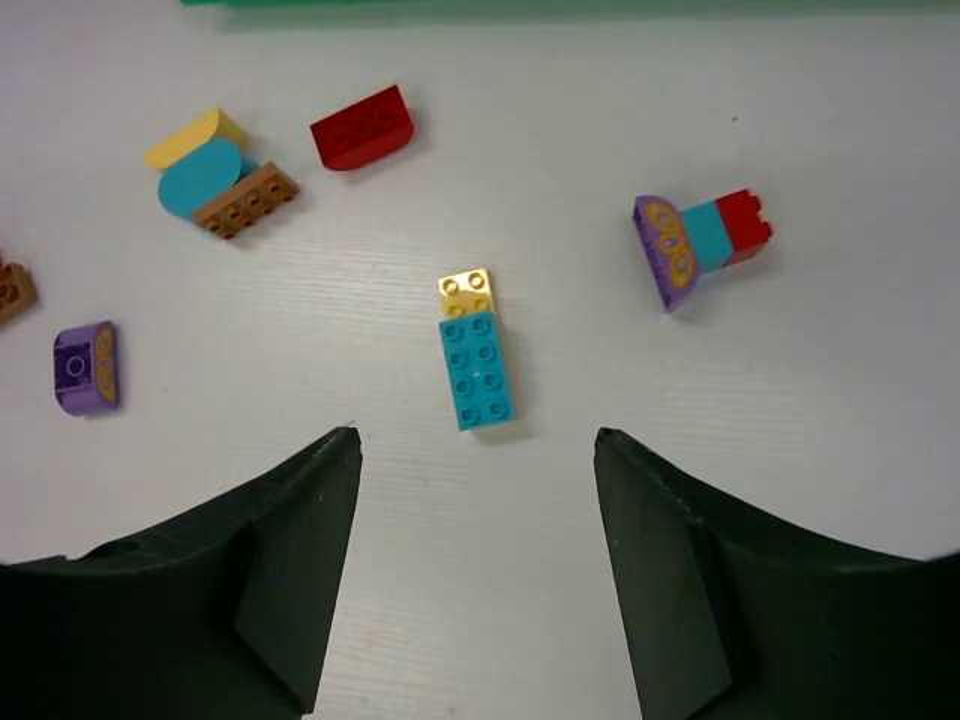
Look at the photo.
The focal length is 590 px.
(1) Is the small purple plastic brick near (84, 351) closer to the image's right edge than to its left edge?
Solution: no
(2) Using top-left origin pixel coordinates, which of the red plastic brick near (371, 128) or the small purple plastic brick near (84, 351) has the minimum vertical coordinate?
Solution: the red plastic brick
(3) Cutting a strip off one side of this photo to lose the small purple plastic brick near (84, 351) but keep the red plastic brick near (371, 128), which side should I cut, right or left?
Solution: left
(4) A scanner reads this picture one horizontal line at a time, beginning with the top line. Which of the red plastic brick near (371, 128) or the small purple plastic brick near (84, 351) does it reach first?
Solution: the red plastic brick
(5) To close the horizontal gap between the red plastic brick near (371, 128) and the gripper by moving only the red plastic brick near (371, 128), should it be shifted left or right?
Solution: right
